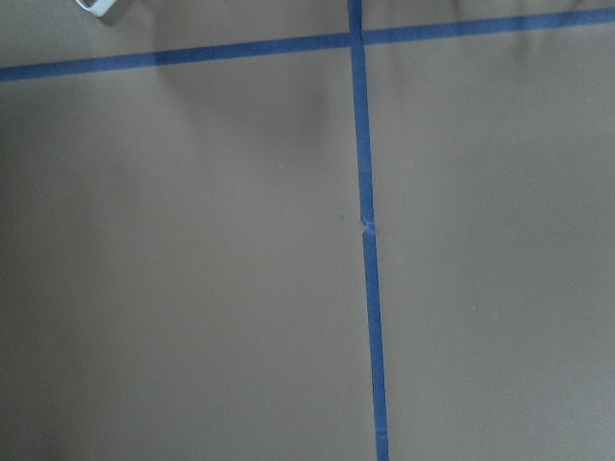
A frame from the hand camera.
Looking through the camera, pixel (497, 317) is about 13 inches away.
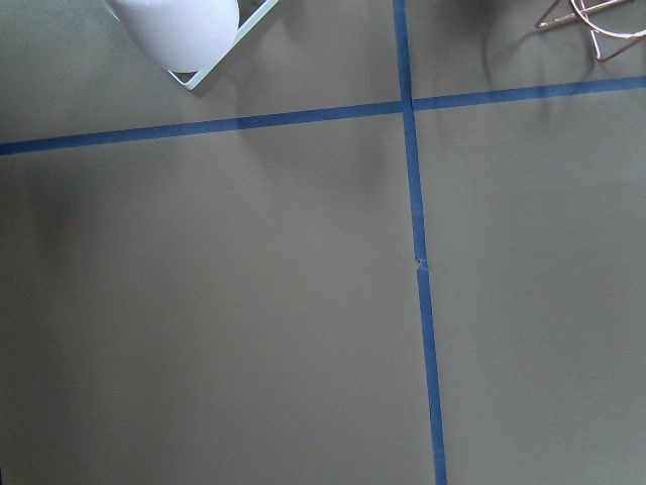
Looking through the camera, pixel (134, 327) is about 16 inches away.
